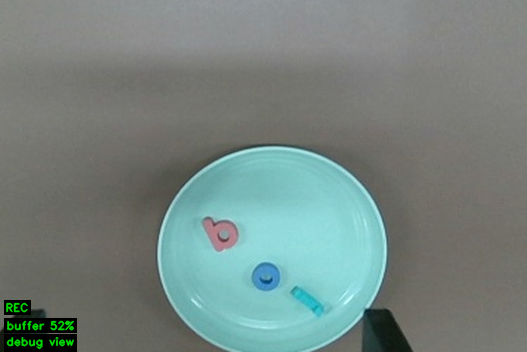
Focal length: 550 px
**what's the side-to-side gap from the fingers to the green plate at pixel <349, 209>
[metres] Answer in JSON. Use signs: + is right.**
{"right_m": 0.105}

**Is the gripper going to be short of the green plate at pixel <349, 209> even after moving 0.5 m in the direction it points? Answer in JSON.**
{"result": false}

